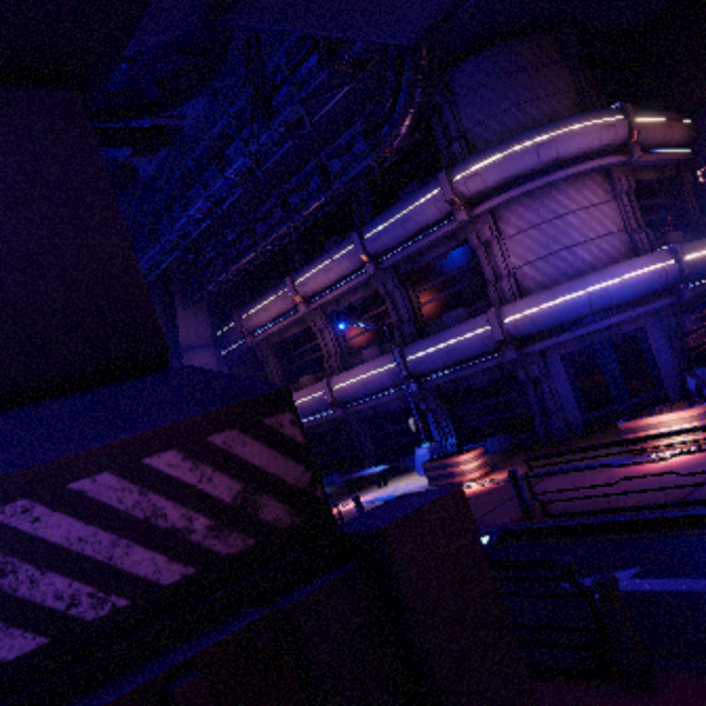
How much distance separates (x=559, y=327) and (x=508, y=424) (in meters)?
4.51

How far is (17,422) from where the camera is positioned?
3.65 meters

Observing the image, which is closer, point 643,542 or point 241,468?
point 241,468

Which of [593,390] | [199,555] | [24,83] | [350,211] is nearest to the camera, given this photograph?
[199,555]

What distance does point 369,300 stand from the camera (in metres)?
27.4

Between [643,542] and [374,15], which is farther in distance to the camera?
[643,542]

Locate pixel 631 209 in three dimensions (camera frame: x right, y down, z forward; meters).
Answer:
(8.94, -4.55, 20.97)

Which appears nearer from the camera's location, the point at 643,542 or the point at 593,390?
the point at 643,542

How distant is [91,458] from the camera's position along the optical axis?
355 cm

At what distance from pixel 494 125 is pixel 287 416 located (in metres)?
19.1

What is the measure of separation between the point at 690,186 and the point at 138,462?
2532 cm

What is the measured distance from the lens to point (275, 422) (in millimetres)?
4204

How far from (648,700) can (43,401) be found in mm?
5558

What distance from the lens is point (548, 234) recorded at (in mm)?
20618

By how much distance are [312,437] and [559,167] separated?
58.6ft

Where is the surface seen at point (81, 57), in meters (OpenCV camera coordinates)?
(-1.67, -1.83, 4.44)

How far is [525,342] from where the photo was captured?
68.5ft

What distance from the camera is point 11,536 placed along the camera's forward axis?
3266 mm

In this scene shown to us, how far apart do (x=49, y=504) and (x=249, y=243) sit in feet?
78.5

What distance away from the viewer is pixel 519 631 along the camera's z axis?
8.71 m

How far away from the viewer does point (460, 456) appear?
64.8ft

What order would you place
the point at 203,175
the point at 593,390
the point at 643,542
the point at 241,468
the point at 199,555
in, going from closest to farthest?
the point at 199,555
the point at 241,468
the point at 643,542
the point at 203,175
the point at 593,390

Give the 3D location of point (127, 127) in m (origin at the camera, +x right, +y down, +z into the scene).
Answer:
(-5.83, -5.90, 18.54)
